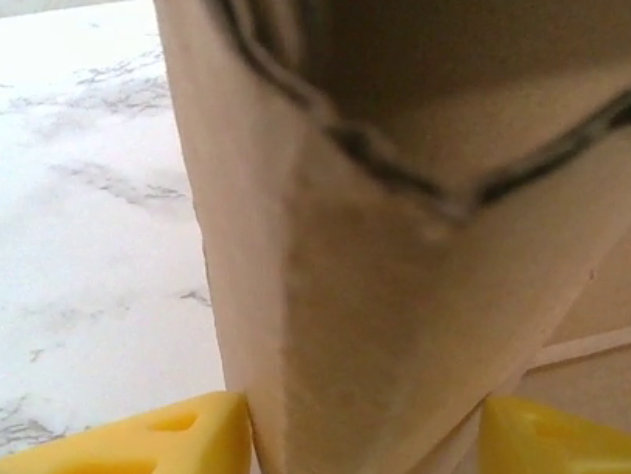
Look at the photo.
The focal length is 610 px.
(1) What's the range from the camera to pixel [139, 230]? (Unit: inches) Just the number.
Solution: 9.1
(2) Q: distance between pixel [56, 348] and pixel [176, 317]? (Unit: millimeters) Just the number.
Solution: 39
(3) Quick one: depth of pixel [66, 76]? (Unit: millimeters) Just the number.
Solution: 284
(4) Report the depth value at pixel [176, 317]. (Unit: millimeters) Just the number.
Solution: 210
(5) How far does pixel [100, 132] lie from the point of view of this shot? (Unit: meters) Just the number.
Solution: 0.262
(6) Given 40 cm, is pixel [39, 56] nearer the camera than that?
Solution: Yep.
